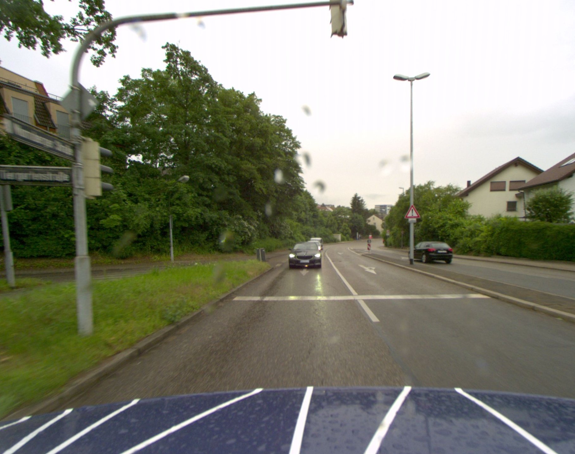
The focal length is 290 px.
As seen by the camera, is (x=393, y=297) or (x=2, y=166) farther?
(x=2, y=166)

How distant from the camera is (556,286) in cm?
913

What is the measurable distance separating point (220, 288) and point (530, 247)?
20448 millimetres

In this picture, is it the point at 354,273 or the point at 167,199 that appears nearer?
the point at 354,273

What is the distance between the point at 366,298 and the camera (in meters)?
7.92

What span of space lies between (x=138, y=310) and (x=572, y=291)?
39.6 ft

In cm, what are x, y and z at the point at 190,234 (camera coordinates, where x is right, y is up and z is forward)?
(-784, -65, 2436)

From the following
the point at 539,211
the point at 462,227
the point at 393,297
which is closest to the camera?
the point at 393,297

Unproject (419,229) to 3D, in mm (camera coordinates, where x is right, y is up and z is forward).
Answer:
(18396, -333, 38891)

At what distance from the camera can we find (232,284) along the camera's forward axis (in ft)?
30.5

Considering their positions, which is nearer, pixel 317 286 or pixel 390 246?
pixel 317 286

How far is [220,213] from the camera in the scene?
26256 millimetres

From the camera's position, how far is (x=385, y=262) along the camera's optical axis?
19101mm

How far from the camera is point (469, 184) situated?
45.4m

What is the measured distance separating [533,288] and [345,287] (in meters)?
6.23

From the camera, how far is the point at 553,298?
24.5 feet

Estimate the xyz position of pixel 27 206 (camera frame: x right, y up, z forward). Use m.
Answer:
(-13.04, 0.99, 15.81)

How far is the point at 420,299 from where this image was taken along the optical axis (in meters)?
7.67

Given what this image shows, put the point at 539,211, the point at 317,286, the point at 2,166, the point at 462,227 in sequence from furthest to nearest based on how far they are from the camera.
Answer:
the point at 462,227 > the point at 539,211 > the point at 2,166 > the point at 317,286

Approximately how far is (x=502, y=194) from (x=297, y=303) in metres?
44.8

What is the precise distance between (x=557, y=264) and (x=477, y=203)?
2815cm

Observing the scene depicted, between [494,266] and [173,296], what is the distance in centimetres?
1886

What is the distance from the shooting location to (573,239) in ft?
48.7
